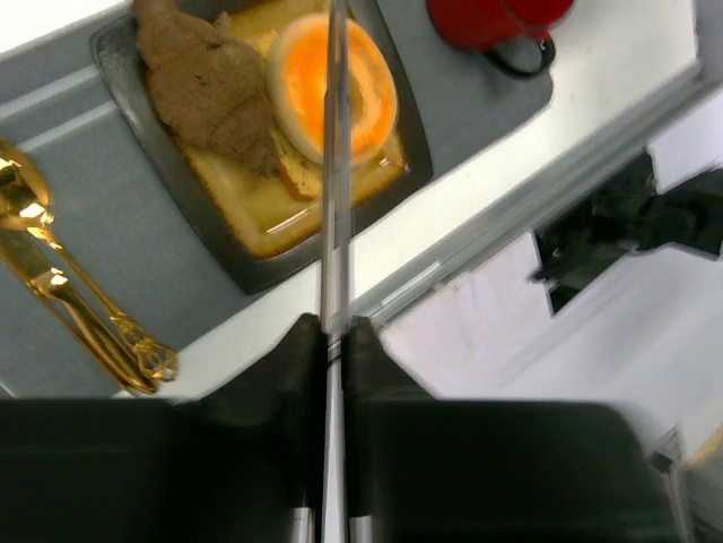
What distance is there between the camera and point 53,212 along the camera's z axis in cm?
28.5

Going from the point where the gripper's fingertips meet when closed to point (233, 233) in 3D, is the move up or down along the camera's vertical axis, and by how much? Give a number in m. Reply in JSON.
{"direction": "up", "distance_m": 0.047}

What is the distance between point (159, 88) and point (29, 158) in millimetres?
94

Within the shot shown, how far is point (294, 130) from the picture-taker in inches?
11.27

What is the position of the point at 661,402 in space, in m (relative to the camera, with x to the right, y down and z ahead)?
(0.495, 0.202, 0.704)

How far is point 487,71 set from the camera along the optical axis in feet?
1.340

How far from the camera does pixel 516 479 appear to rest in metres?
0.030

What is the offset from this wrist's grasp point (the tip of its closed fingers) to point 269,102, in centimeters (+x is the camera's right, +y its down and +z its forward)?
(-4.7, -12.6, 13.0)

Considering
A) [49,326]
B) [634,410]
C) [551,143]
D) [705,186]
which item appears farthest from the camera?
[634,410]

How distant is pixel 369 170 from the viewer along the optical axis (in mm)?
369

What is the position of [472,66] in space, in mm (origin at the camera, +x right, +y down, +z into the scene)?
(109, -190, 400)

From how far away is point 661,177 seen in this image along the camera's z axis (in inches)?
22.20

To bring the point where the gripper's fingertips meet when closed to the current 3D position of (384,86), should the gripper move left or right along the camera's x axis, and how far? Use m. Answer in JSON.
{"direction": "right", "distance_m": 0.027}

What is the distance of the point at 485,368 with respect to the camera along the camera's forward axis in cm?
50.1

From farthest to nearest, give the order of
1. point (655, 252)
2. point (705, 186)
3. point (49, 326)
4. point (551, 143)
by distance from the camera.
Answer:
point (655, 252), point (551, 143), point (705, 186), point (49, 326)

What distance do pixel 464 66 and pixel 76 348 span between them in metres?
0.389

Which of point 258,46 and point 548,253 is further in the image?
point 548,253

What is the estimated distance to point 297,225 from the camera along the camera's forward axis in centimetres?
35.2

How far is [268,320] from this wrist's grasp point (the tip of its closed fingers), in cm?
23.6

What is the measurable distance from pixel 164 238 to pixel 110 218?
0.120 ft

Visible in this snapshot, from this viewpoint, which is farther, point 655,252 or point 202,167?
point 655,252

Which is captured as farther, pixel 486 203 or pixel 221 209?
pixel 486 203

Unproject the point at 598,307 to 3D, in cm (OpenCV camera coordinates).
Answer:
(32.0, 4.1, 57.4)

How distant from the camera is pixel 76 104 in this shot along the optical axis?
27.7 centimetres

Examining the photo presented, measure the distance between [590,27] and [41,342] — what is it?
0.572m

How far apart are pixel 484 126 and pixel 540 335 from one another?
262 mm

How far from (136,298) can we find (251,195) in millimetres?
112
